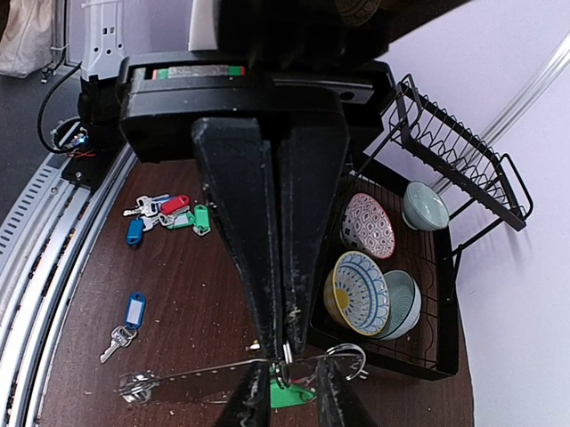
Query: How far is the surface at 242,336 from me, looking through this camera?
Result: Its depth is about 37.4 cm.
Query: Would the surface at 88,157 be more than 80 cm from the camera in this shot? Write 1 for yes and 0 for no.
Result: 0
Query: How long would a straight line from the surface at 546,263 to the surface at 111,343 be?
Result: Looks like 70.3 cm.
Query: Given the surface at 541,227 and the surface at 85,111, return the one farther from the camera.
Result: The surface at 541,227 is further away.
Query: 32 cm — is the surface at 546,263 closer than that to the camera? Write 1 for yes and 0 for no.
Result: 0
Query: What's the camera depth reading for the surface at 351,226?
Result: About 45.5 cm from the camera.
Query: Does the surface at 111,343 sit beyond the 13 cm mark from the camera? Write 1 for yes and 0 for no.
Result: 1
